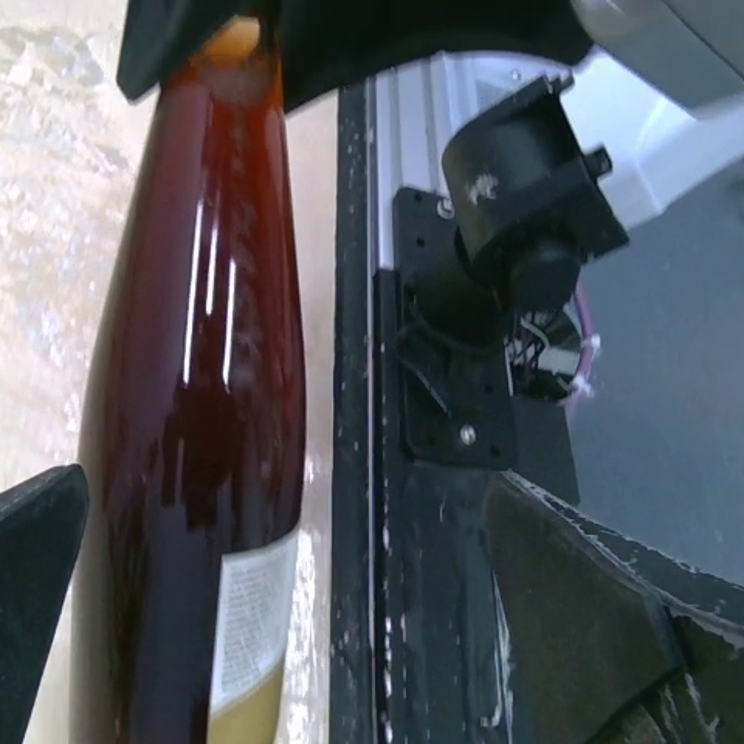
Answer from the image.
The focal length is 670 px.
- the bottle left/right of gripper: Left
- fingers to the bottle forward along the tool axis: 1.9 centimetres
